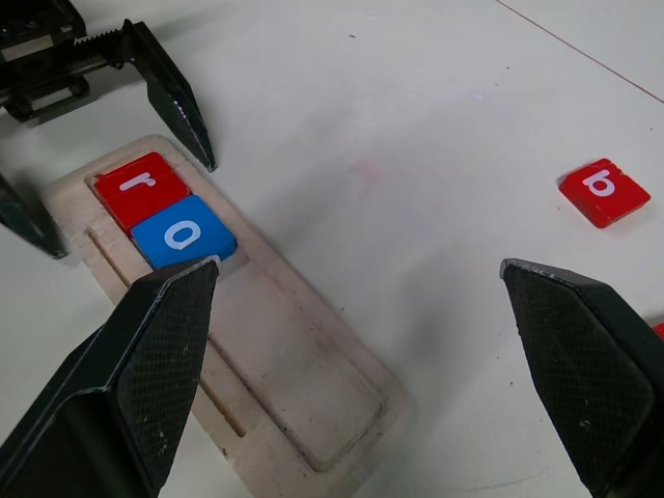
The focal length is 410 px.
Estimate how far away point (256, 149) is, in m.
0.205
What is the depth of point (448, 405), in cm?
14.7
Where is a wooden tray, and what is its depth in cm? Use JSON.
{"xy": [301, 407], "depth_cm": 14.1}
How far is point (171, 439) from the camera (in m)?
0.072
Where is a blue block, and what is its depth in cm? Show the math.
Pixel: (183, 232)
Opposite edges: (148, 260), (219, 219)
Span in the image = √((219 - 148)² + (260 - 219)²) = 82 px
Physical span ≈ 3.2 cm
Depth = focal length × physical span / span in the image = 410 × 3.2 / 82 = 16.0 cm
